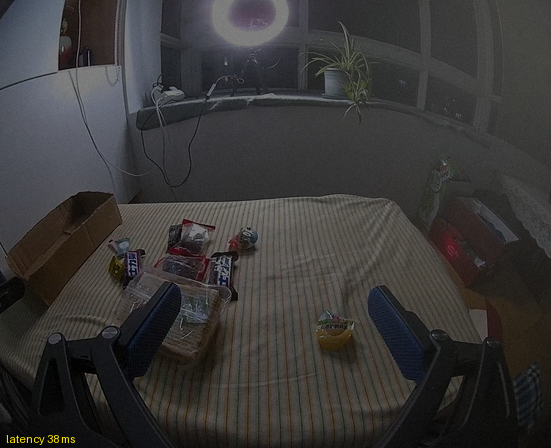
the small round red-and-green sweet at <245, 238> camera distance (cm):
33.7
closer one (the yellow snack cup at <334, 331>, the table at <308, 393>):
table
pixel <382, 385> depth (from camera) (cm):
16.4
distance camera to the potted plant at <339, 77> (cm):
61.2
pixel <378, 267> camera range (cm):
30.3
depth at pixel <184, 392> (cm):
16.0
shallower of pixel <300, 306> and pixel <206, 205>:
pixel <300, 306>
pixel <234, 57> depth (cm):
115.3
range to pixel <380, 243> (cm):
34.6
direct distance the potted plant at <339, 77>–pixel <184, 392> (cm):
84.3
